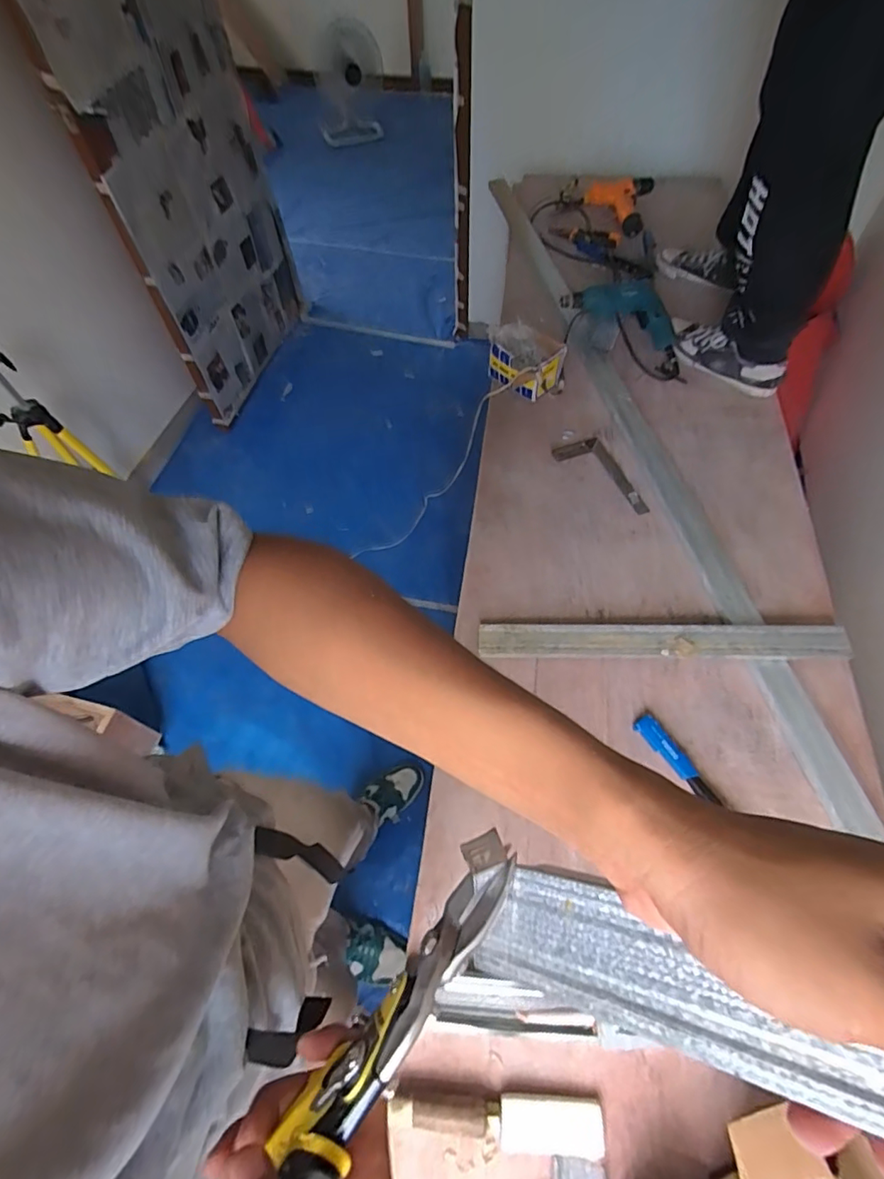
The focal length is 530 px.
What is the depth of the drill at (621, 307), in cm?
117.5
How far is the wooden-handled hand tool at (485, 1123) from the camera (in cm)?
54.4
